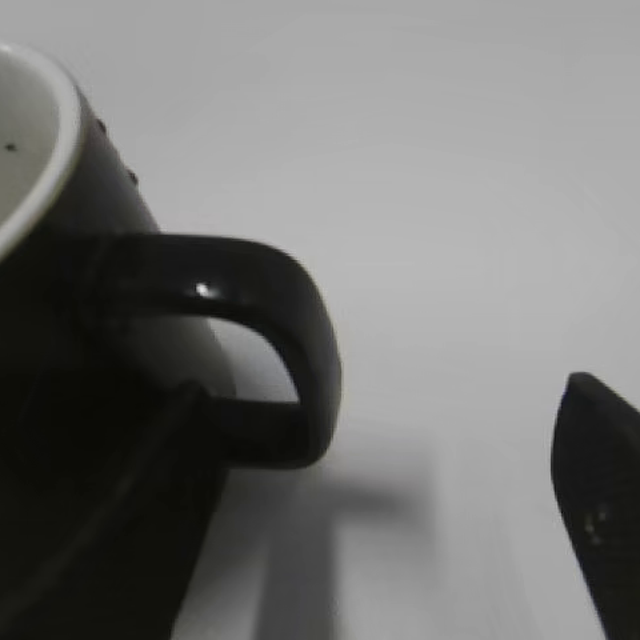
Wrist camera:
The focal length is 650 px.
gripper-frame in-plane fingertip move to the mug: left 41 mm, up 35 mm
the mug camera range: 90 mm
